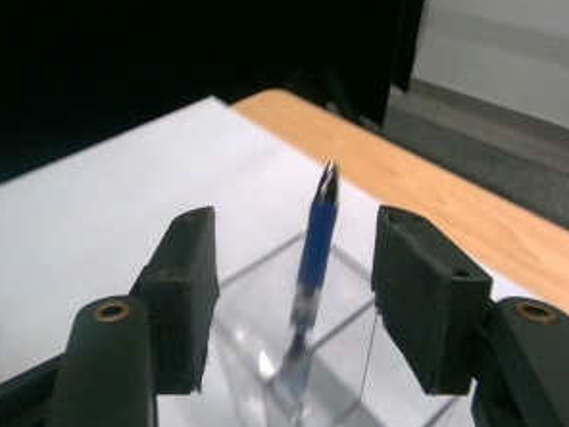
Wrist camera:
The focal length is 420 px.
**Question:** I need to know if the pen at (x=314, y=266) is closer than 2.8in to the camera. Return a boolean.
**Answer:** False

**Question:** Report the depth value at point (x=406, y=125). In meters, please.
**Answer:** 1.695

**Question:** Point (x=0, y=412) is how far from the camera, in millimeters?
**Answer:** 56

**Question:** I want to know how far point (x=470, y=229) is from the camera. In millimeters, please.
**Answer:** 354

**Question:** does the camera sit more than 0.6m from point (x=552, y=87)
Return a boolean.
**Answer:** True

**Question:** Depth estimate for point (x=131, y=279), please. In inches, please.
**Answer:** 11.9

